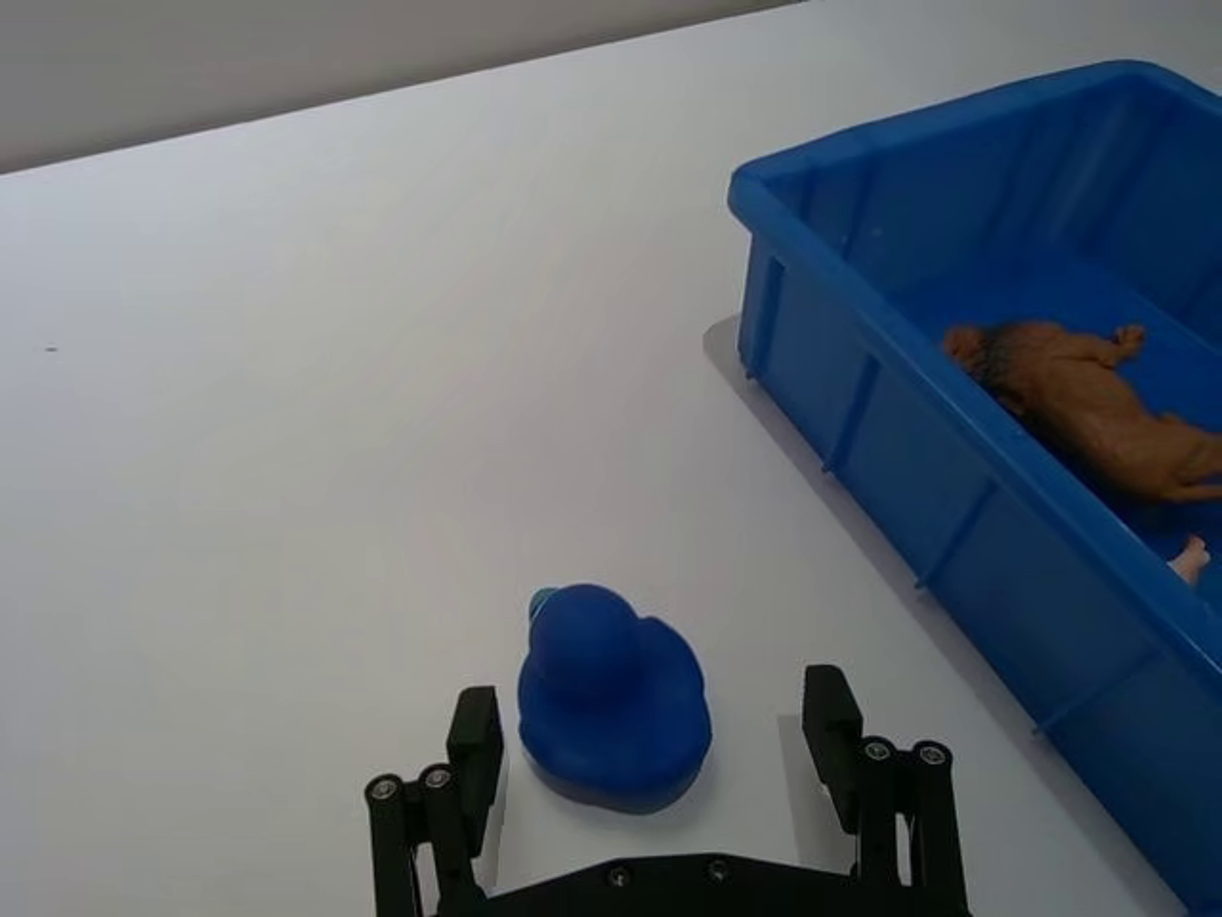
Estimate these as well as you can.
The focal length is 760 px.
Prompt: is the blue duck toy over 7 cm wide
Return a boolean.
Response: false

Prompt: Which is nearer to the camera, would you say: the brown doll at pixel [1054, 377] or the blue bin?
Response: the brown doll

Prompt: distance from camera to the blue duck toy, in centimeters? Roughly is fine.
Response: 17 cm

